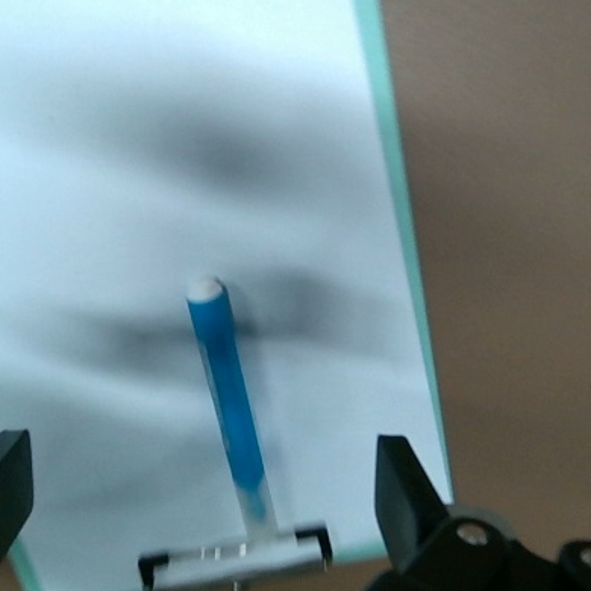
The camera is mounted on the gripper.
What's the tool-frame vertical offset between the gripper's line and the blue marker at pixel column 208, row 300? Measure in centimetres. In the eye-in-hand camera, the up/down gap between the gripper's aim and the blue marker is 2.4 centimeters up.
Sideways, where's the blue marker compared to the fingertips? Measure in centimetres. The horizontal offset in the image from the tool tip to the blue marker is 0.5 centimeters to the left.
